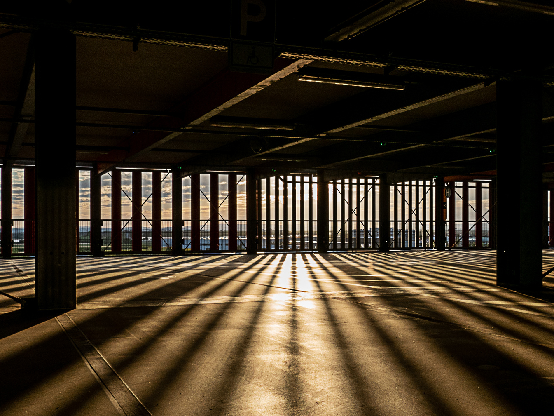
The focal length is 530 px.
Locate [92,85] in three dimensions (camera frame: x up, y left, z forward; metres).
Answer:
(3.40, 5.12, 15.01)

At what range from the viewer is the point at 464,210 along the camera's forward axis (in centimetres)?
3975

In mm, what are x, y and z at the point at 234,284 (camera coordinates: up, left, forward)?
(-1957, 1091, 13614)

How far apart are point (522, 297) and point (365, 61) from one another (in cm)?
568

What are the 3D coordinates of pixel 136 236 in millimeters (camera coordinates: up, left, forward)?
(-1742, 8548, 32835)

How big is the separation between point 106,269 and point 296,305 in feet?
36.8

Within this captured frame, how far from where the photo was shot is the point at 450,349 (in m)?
6.11

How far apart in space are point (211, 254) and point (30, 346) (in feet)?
81.4

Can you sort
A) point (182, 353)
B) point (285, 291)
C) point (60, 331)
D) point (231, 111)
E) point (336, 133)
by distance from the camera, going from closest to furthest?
point (182, 353) → point (60, 331) → point (285, 291) → point (231, 111) → point (336, 133)

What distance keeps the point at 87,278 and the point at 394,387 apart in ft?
40.8

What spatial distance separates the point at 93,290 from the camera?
40.6 feet

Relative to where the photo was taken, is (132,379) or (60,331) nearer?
(132,379)

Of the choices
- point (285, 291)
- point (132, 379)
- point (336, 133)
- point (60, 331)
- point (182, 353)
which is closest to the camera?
point (132, 379)

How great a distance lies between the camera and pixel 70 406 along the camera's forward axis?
14.2 ft

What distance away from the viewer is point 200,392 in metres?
4.64

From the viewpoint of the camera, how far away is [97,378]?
16.7ft

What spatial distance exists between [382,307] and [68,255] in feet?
18.0

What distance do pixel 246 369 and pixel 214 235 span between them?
29530 millimetres

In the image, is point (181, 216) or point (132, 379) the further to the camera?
point (181, 216)

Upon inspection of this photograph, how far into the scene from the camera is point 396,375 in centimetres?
508

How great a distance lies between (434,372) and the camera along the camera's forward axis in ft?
16.9

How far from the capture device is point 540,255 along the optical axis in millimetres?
11658
